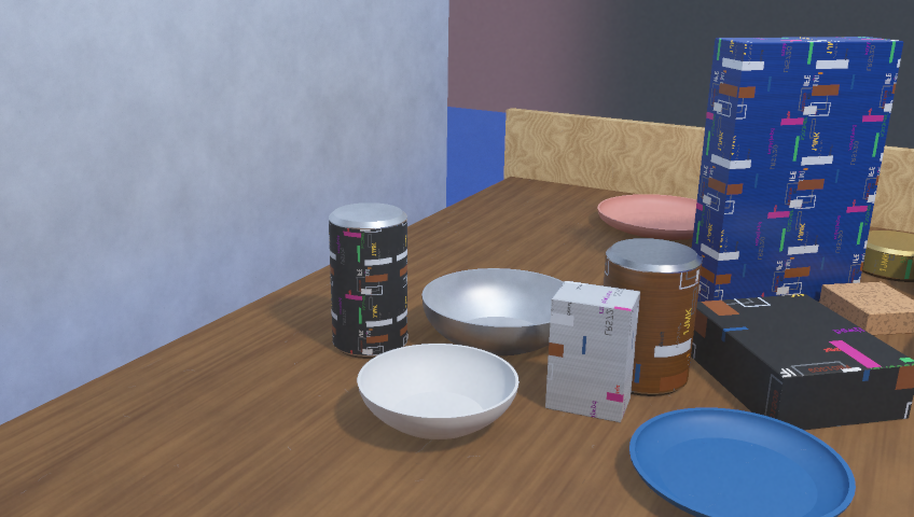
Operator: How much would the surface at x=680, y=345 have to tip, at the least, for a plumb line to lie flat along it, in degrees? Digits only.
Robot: 0
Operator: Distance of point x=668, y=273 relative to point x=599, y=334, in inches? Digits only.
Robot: 3
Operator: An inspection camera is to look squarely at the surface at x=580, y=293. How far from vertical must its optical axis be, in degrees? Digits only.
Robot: 0
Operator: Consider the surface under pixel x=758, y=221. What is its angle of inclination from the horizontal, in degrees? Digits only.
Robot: 90
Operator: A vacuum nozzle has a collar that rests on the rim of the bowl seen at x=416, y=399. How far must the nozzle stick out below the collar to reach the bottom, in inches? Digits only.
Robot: 1
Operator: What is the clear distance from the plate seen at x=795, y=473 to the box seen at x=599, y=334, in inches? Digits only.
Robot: 1
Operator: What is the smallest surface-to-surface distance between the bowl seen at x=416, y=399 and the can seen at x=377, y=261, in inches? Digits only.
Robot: 2
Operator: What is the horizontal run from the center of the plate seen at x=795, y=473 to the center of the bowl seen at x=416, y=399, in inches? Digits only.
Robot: 8
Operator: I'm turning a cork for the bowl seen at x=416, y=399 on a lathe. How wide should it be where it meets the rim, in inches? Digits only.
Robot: 4
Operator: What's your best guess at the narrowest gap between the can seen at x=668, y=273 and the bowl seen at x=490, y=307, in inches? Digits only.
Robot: 1
